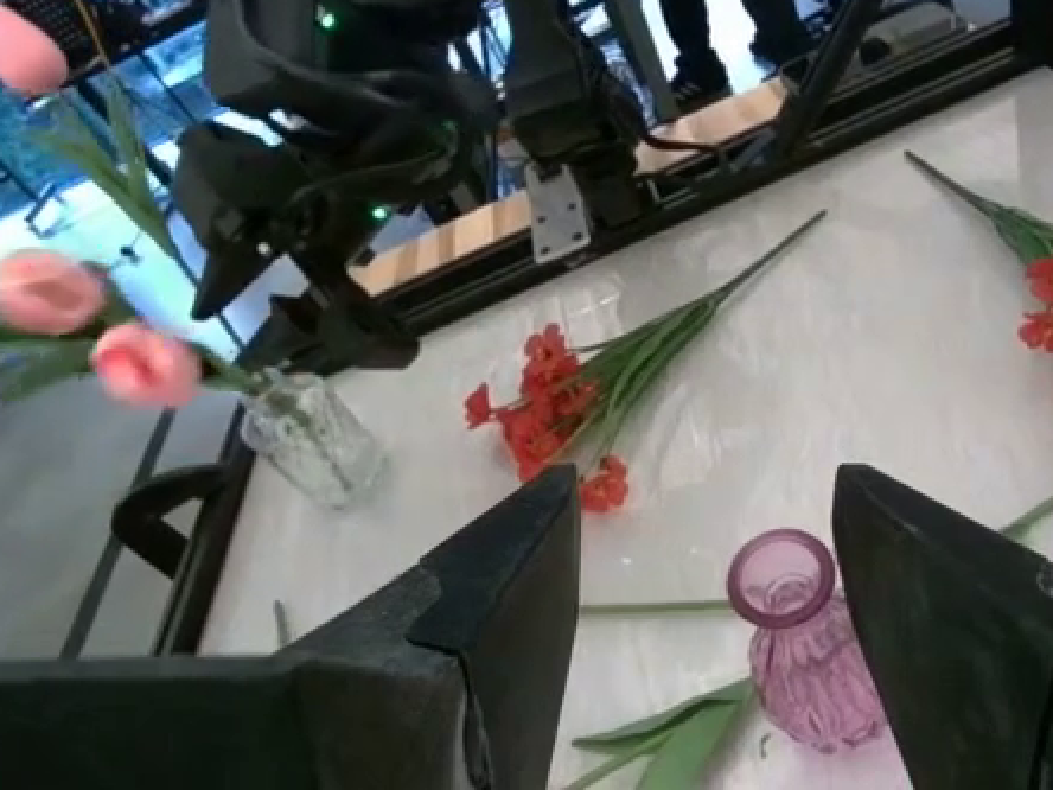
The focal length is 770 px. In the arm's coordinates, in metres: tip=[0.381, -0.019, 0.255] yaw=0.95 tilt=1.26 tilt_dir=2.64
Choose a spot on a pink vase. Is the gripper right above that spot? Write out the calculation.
Pink vase: pixel (783, 646)
Where the gripper would land: below the picture
Gap right in the picture ≈ -0.020 m
Gap up in the picture ≈ 0.080 m
Picture right, in the arm's axes = (cos(yaw), sin(yaw)) = (cos(0.95), sin(0.95)) = (0.582, 0.813)
Picture up, in the arm's axes = (-sin(yaw), cos(yaw)) = (-0.813, 0.582)
Move = gap right × picture right + gap up × picture up = -0.020 × (0.582, 0.813) + 0.080 × (-0.813, 0.582) = (-0.077, 0.030) m
Goal = tip + move = (0.381, -0.019) + (-0.077, 0.030) = (0.304, 0.011) m
Length of the move = √((-0.077)² + 0.030²) = 0.083 m
Lined up (within 0.02 m)? 0.083 ≥ 0.02, so no
